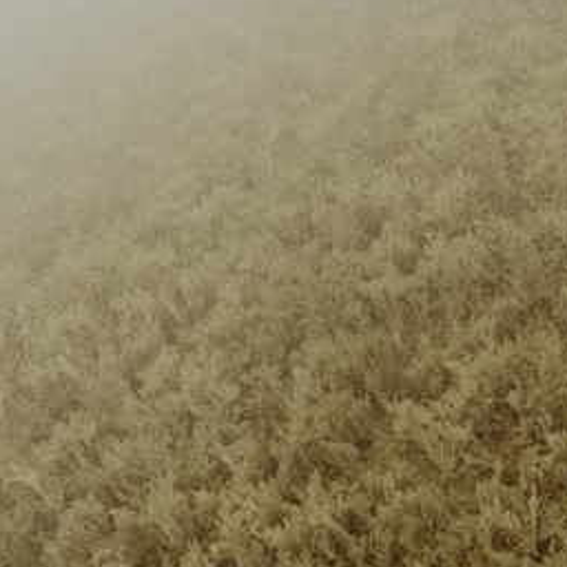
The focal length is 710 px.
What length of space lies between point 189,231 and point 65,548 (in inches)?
142

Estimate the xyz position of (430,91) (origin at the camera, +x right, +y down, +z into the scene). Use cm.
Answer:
(182, -243, 873)

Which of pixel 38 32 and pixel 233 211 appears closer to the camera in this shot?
pixel 233 211

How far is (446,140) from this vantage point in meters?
6.61

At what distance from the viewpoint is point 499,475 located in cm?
439

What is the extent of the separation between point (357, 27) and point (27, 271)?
6.92 meters

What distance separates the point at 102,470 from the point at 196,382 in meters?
1.03

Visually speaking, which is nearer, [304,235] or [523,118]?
[523,118]

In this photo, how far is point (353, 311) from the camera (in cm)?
566

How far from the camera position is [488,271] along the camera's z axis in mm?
5384

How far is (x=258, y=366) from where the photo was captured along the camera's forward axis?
6.17 m

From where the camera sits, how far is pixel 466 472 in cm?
467

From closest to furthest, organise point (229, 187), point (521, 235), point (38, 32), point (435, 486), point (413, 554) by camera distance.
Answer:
point (413, 554)
point (435, 486)
point (521, 235)
point (229, 187)
point (38, 32)

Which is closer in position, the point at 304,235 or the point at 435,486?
the point at 435,486

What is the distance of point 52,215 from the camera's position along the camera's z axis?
10.5 metres

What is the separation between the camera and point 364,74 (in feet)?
32.6

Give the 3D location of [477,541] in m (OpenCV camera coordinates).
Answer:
(1.07, 1.42, 4.28)

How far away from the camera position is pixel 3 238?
30.8 ft

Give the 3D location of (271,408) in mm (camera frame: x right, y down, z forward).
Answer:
(-113, 938, 5708)

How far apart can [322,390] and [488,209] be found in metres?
2.38

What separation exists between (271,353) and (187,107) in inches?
247

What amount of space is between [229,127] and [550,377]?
6.55 metres

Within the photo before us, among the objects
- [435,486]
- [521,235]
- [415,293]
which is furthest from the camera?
[415,293]
